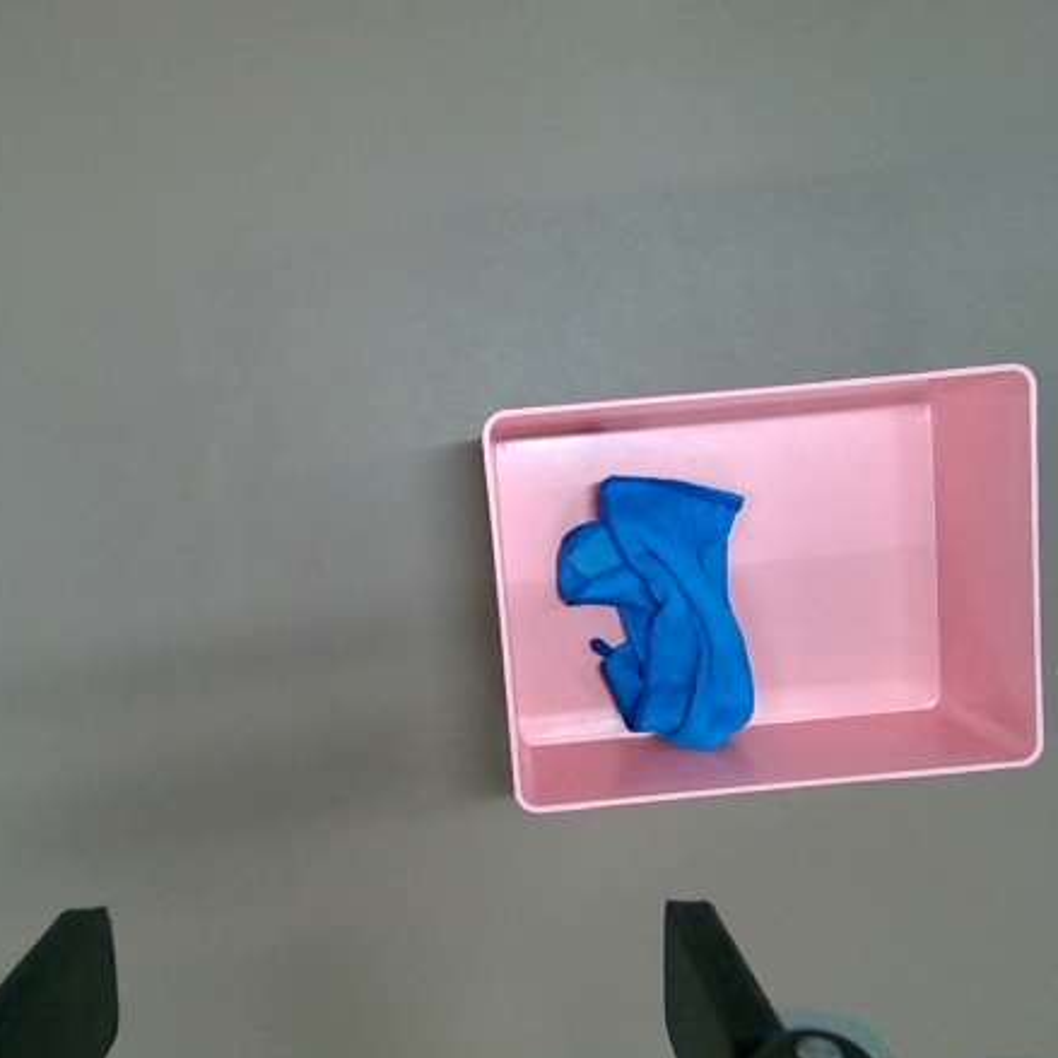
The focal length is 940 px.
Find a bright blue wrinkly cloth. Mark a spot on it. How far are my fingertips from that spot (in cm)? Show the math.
Where the fingertips would meet: at (390, 921), depth ≈ 16.4 cm
Bright blue wrinkly cloth: at (651, 560), depth ≈ 61.1 cm
Ahead = object depth - fingertip depth = 61.1 - 16.4 = 44.7 cm
Right of the fingertips ≈ 14.2 cm
Down from the fingertips ≈ -7.4 cm
Straight-line distance = √(ahead² + right² + down²) = √(44.7² + 14.2² + (-7.4)²) = 47.5 cm
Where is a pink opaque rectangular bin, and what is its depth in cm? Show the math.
Position in the image: (888, 529)
Edges: (500, 613), (1038, 564)
Size in the image = √((1038 - 500)² + (613 - 564)²) = 540 px
Real size ≈ 33.0 cm
Distance = focal length × real size / size in the image = 940 × 33.0 / 540 = 57.4 cm
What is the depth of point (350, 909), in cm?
67.2
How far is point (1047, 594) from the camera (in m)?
0.64
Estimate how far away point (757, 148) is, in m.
0.61
